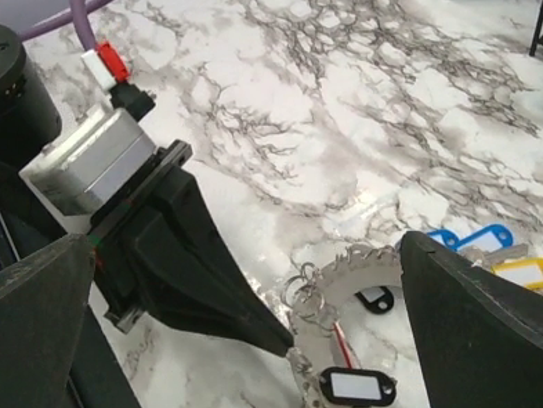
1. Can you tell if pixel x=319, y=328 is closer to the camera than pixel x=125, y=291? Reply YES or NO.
NO
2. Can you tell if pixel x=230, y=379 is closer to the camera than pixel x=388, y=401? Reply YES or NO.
NO
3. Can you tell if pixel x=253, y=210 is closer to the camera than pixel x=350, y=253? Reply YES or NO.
NO
